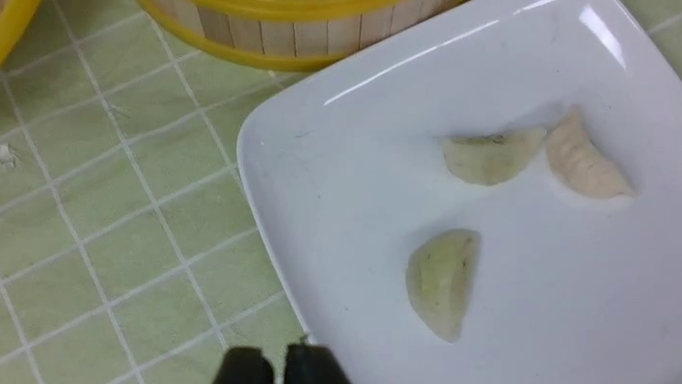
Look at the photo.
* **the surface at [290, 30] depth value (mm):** 461
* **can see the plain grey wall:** No
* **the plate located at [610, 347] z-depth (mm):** 453
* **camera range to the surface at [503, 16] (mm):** 502
